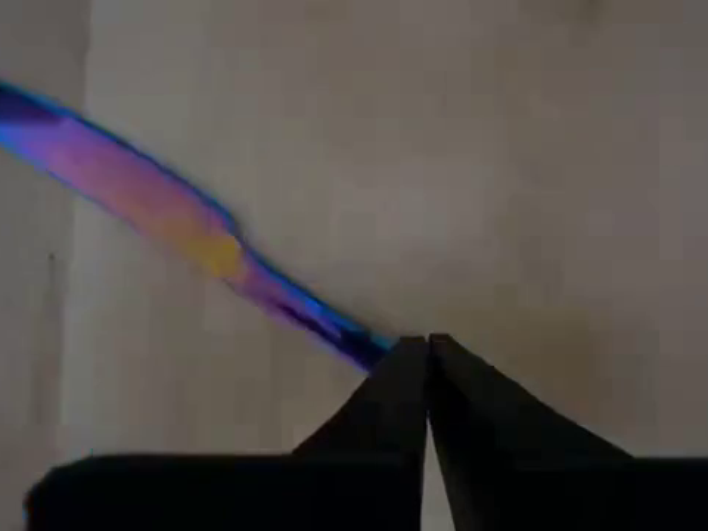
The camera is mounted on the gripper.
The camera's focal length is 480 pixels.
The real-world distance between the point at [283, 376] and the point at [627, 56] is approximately 14cm.
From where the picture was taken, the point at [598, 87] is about 14cm away.
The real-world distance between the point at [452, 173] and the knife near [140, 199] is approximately 10cm.
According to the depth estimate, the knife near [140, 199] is 15cm from the camera.
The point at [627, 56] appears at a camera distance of 14cm.
